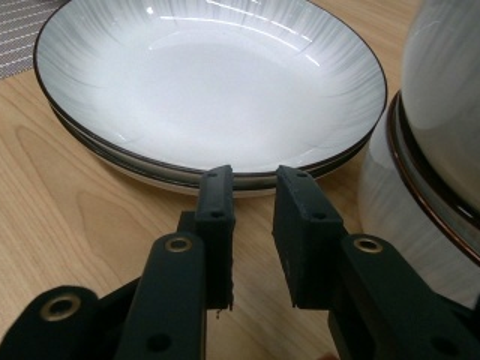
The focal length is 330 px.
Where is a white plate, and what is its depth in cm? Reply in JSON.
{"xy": [203, 84], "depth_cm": 19.5}
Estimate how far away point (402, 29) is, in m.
0.308
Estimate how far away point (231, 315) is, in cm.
12.5
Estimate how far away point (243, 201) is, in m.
0.159
